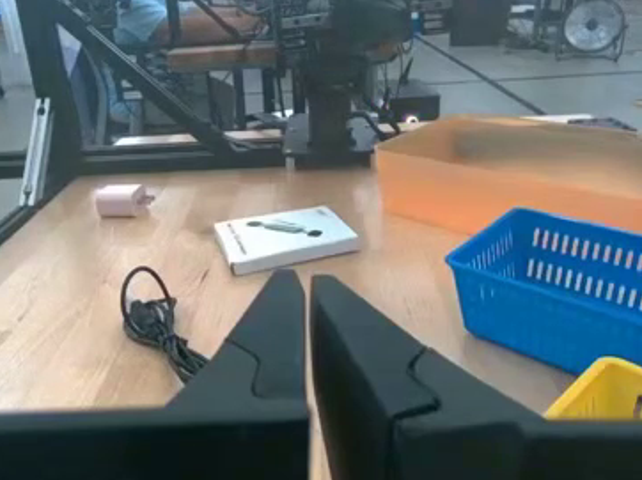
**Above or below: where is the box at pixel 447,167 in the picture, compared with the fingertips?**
above

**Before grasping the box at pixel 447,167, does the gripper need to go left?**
no

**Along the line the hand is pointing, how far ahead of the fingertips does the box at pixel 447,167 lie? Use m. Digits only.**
0.412

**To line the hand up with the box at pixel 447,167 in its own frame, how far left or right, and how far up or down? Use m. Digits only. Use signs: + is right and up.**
0.157, -0.085

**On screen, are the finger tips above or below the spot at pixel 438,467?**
above

